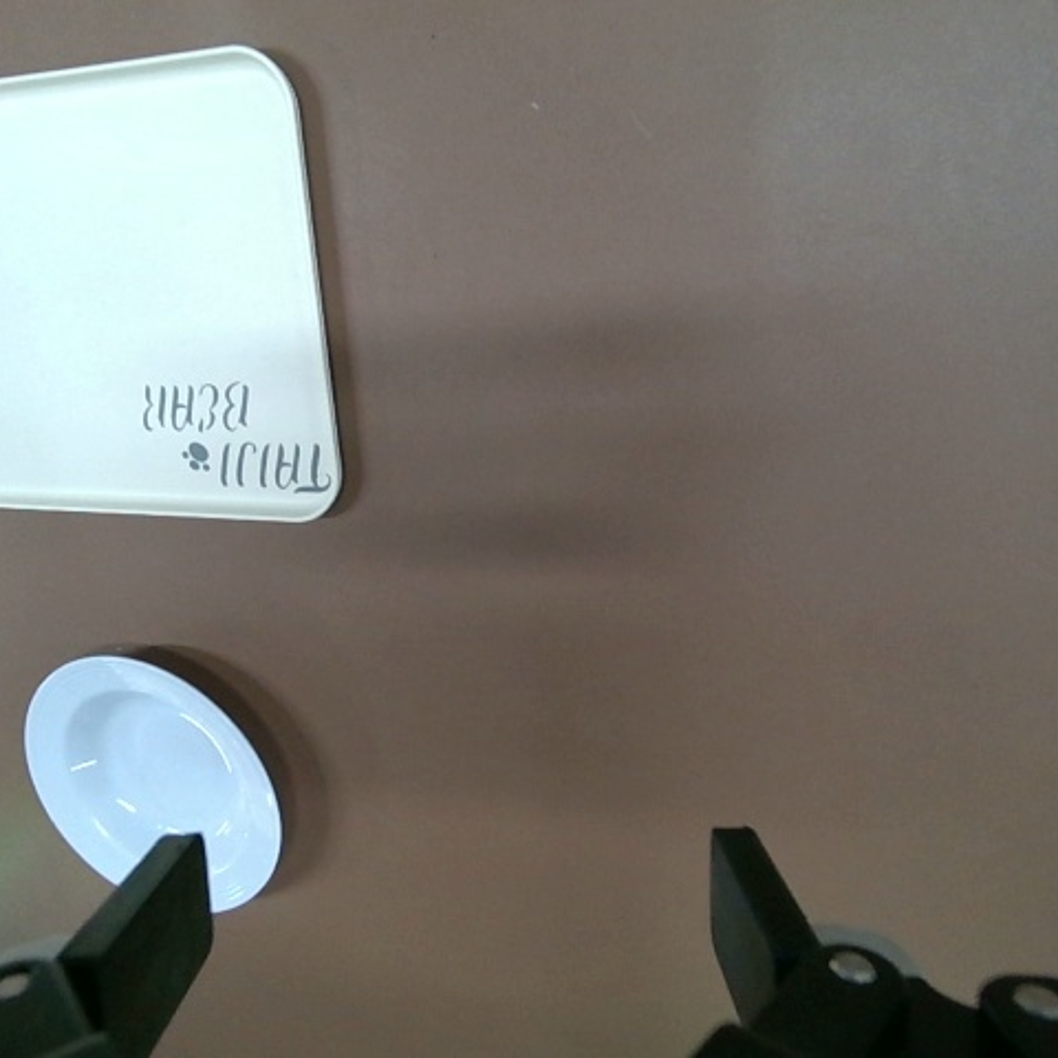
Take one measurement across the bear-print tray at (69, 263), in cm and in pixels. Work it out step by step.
Real span ≈ 26.9 cm
Edge pixels: (42, 74), (94, 509)
Span in the image = √((94 - 42)² + (509 - 74)²) = 438 px
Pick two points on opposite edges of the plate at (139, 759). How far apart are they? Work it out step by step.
Real span ≈ 21.7 cm
Edge pixels: (46, 678), (258, 890)
Span in the image = √((258 - 46)² + (890 - 678)²) = 300 px
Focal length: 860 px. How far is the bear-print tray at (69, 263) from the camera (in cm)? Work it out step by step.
Distance from the camera = focal length · real span / span in the image = 860 · 26.9 / 438 = 52.8 cm
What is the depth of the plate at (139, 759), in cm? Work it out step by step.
Distance from the camera = focal length · real span / span in the image = 860 · 21.7 / 300 = 62.2 cm
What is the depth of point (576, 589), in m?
0.501
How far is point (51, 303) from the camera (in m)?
0.543
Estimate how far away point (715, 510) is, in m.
0.461
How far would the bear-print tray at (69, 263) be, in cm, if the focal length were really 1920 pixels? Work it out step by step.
Distance from the camera = focal length · real span / span in the image = 1920 · 26.9 / 438 = 117.9 cm
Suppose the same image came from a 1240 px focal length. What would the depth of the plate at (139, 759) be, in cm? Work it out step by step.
Distance from the camera = focal length · real span / span in the image = 1240 · 21.7 / 300 = 89.7 cm
